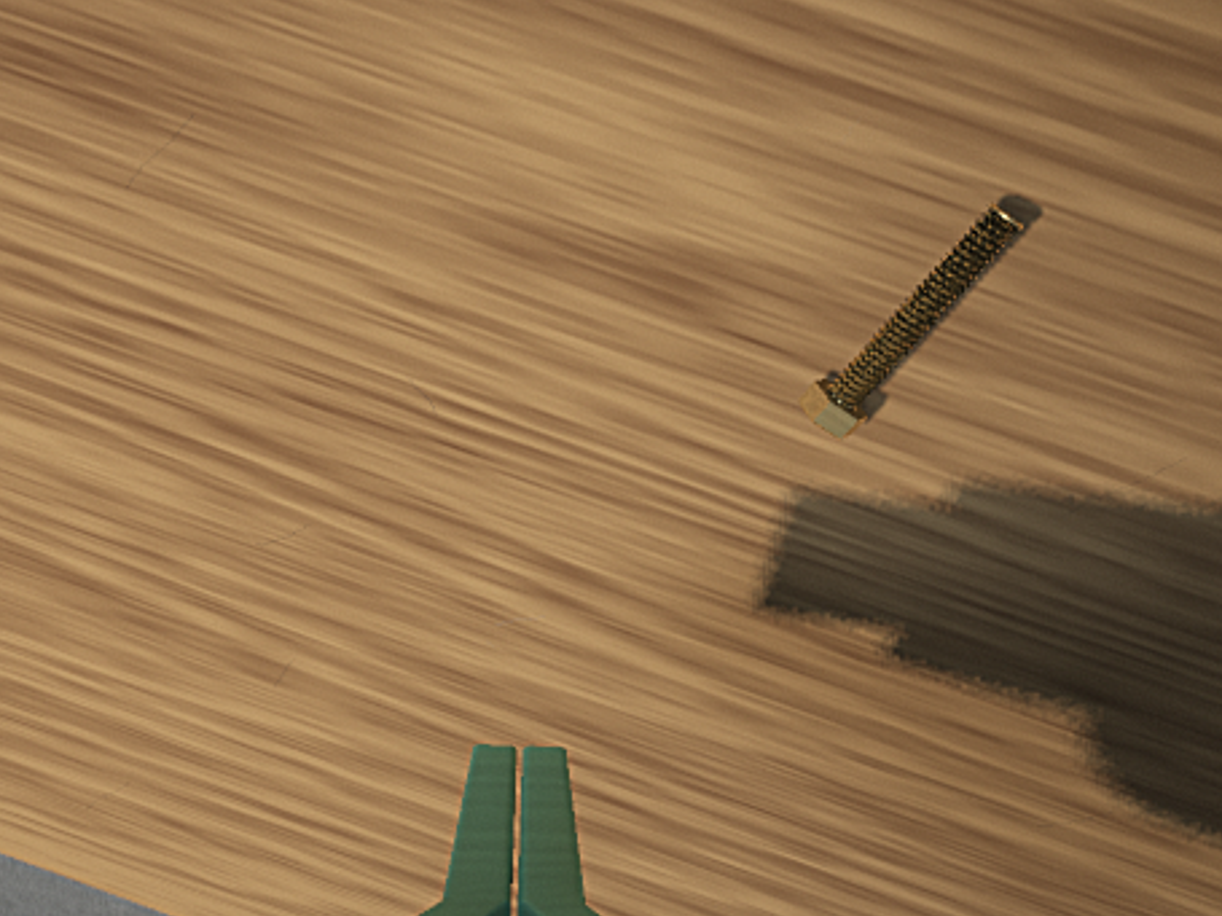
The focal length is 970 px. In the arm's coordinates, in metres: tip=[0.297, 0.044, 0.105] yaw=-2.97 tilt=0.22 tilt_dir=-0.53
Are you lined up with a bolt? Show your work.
Bolt: pixel (906, 326)
Spot straight below the gripper: (590, 502)
Error right in the image ≈ 0.047 m
Error up in the image ≈ 0.043 m
Image right, in the arm's axes = (cos(yaw), sin(yaw)) = (cos(-2.97), sin(-2.97)) = (-0.985, -0.171)
Image up, in the arm's axes = (-sin(yaw), cos(yaw)) = (0.171, -0.985)
Move = error right × image right + error up × image up = 0.047 × (-0.985, -0.171) + 0.043 × (0.171, -0.985) = (-0.039, -0.050) m
Goal = tip + move = (0.297, 0.044) + (-0.039, -0.050) = (0.258, -0.006) m
Length of the move = √((-0.039)² + (-0.050)²) = 0.063 m
Lined up (within 0.02 m)? 0.063 ≥ 0.02, so no
